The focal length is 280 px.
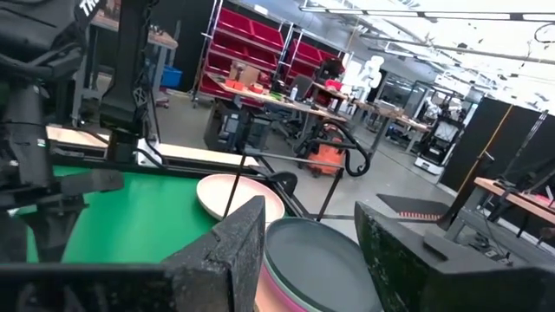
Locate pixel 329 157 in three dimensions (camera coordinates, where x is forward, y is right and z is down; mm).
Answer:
(3205, 574, 0)

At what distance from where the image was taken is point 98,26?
2195 millimetres

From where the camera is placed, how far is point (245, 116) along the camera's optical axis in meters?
2.930

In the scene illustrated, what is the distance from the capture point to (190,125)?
11.000 feet

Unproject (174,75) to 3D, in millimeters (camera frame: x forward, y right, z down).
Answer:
(3411, -1271, -995)

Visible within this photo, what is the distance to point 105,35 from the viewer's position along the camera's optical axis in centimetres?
234.9

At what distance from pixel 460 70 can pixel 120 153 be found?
564.0 cm

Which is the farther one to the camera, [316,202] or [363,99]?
[363,99]

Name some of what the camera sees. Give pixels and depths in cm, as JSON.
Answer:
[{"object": "dark plate", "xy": [321, 256], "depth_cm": 43.6}]

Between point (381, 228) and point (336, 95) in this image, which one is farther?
point (336, 95)

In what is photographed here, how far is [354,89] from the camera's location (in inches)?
134.33

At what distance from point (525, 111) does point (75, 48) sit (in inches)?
157.88

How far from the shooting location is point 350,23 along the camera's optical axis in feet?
16.056

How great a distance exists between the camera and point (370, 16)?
15.678 ft

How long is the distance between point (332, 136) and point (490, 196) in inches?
64.15

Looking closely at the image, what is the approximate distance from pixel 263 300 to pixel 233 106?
9.300 feet

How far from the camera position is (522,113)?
9.966ft

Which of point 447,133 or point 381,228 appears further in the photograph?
point 447,133
